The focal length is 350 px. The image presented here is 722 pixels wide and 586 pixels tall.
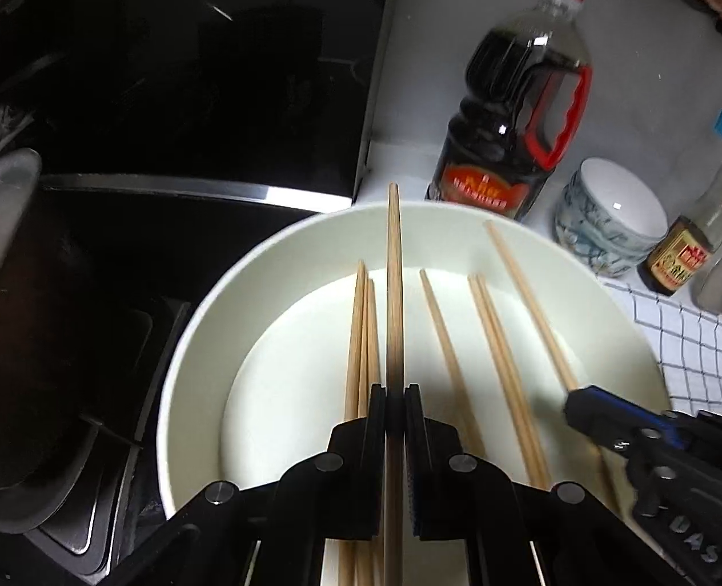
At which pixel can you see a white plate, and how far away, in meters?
(195,336), 0.154 meters

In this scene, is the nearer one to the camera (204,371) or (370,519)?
(370,519)

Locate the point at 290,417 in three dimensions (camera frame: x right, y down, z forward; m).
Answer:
(-0.042, 0.071, 0.190)

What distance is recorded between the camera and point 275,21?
0.660ft

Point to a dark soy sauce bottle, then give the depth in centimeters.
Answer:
[514, 97], 20.9 centimeters

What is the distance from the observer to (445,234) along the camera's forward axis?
0.793ft

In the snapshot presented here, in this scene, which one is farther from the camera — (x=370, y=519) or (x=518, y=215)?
(x=518, y=215)

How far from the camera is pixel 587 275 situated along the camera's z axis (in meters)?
0.21

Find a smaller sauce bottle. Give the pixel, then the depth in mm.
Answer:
(692, 245), 262 mm

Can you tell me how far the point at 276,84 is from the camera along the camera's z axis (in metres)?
0.25

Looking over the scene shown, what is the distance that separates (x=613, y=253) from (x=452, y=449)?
297 mm

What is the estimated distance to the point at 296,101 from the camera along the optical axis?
258mm

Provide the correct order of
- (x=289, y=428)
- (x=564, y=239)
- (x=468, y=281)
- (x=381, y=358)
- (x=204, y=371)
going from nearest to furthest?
1. (x=204, y=371)
2. (x=289, y=428)
3. (x=381, y=358)
4. (x=468, y=281)
5. (x=564, y=239)

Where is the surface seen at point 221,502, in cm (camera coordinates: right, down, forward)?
(-3.2, 4.6, 6.3)

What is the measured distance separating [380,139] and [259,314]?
25.2 centimetres

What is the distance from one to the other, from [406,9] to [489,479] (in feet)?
1.16

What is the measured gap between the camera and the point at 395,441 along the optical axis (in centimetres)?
11.2

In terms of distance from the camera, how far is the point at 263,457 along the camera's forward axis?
17.5 cm

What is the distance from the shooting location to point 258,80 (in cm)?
24.4

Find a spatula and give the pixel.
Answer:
(720, 279)

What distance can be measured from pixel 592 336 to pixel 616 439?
134 mm

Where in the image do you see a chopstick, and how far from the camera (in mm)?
[394, 279], 157 mm
